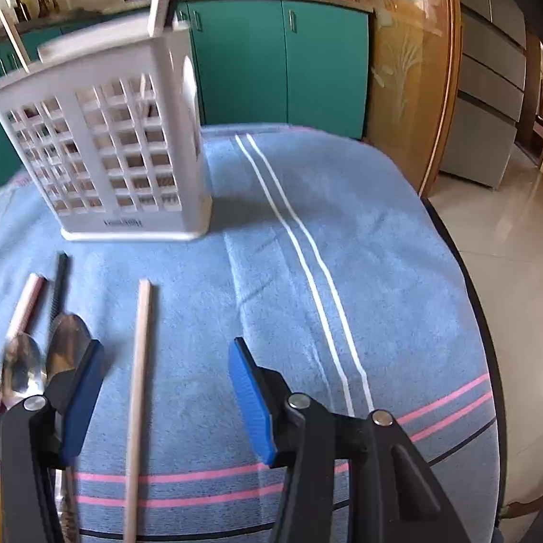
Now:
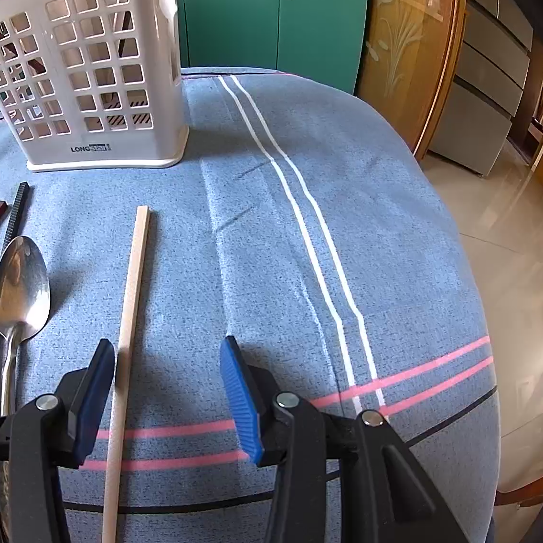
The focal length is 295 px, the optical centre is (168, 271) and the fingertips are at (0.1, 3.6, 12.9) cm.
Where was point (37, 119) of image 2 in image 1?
[71, 194]
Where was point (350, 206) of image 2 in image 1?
[359, 268]
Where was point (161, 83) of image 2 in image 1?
[186, 164]
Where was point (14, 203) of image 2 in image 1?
[55, 275]
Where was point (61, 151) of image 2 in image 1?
[95, 222]
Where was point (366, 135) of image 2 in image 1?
[373, 190]
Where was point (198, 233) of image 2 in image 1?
[224, 307]
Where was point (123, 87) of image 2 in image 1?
[152, 170]
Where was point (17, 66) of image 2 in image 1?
[50, 145]
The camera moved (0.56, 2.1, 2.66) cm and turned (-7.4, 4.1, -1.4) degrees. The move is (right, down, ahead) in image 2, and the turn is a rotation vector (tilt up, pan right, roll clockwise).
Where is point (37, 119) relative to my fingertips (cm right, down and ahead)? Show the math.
In image 1: (71, 194)
Lens distortion: too large to triangulate
Estimated depth ≈ 18.1 cm
Right of the camera ≈ -9.7 cm
Down from the camera ≈ -11.2 cm
From the fingertips = (right, down, depth) - fingertips = (-9.7, -11.2, 18.1) - (0.1, 3.6, 12.9) = (-9.8, -14.8, 5.2) cm
Would the fingertips close on that exact spot? no
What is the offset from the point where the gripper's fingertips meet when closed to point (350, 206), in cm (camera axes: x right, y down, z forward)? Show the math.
In image 1: (359, 268)
Lens distortion: too large to triangulate
Estimated depth ≈ 16.7 cm
Right of the camera ≈ 12.2 cm
Down from the camera ≈ -4.4 cm
From the fingertips = (right, down, depth) - fingertips = (12.2, -4.4, 16.7) - (0.1, 3.6, 12.9) = (12.1, -8.0, 3.8) cm
Would the fingertips close on that exact spot? no
